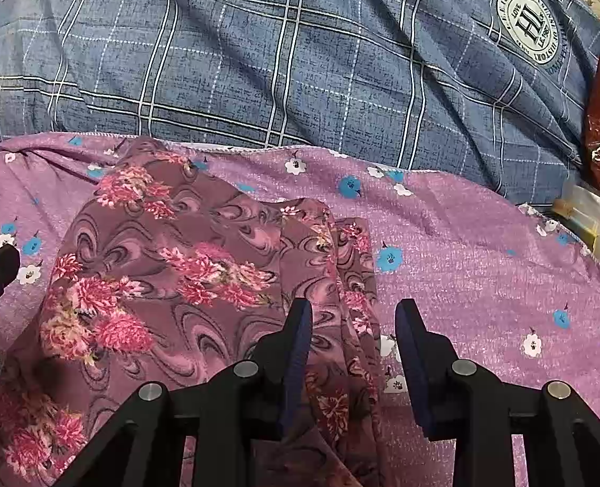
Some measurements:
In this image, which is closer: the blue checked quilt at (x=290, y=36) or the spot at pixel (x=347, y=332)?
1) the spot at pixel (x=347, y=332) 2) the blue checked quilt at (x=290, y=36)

1

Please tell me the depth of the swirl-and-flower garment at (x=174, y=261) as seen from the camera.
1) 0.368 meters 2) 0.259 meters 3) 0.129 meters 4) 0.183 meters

4

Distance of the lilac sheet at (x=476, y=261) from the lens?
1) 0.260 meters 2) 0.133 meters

1

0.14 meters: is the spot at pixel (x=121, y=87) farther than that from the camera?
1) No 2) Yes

2

